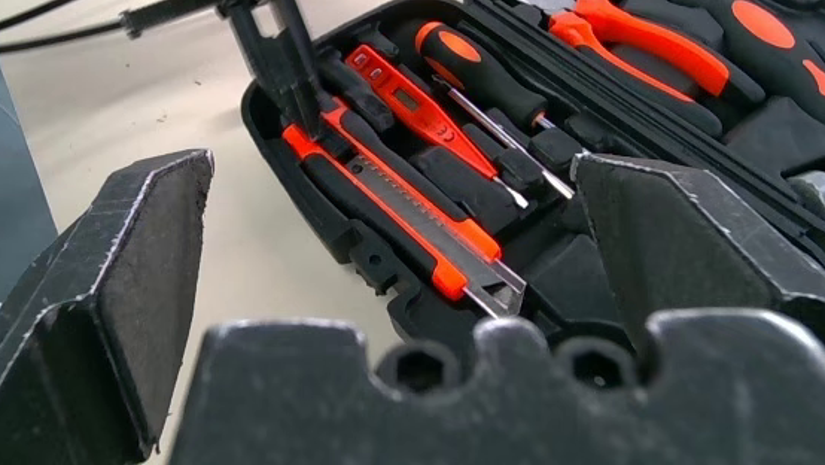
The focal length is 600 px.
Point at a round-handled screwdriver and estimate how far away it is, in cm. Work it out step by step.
Position in the image: (480, 82)
Edges: (467, 92), (492, 57)
Apparent span = √((492 − 467)² + (92 − 57)²) = 43 px
Actual span ≈ 2.2 cm
Distance = focal length × actual span ÷ apparent span = 600 × 2.2 ÷ 43 = 30.7 cm
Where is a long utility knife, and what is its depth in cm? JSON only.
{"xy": [399, 210], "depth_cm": 25.2}
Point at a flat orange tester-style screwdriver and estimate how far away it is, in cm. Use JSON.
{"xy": [410, 106], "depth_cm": 29.2}
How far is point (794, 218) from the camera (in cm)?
23.3
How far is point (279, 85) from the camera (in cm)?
26.4
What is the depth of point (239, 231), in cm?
27.6
